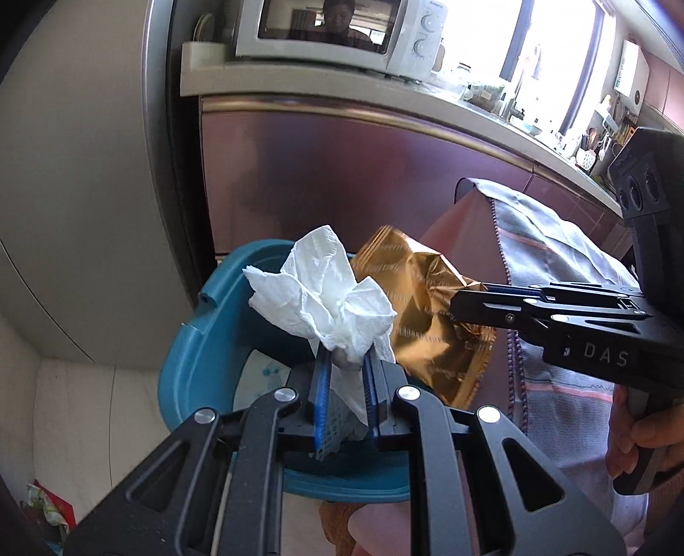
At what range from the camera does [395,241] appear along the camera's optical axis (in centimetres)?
16.8

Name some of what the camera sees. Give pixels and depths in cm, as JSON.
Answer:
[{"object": "teal bin", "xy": [200, 342], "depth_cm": 16.0}, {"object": "white tissue", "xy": [324, 299], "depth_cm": 11.8}]

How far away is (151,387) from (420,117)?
1025 mm

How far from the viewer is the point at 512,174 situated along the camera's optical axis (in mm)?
491

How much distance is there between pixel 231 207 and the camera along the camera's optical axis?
0.44 m

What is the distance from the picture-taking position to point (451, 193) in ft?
1.67

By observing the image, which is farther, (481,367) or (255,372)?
(255,372)

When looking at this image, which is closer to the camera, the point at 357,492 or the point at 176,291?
the point at 357,492

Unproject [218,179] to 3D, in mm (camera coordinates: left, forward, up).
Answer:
(215, 388, 164)

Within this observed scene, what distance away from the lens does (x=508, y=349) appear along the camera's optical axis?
0.14m

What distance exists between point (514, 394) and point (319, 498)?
12.3cm

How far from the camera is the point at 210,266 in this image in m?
0.56

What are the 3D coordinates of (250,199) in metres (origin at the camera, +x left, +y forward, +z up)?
(0.168, 0.434, 0.138)

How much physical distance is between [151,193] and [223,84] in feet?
0.60

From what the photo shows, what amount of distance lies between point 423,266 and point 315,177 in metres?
0.33

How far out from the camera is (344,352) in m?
0.10

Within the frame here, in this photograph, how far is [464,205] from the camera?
1.042 feet
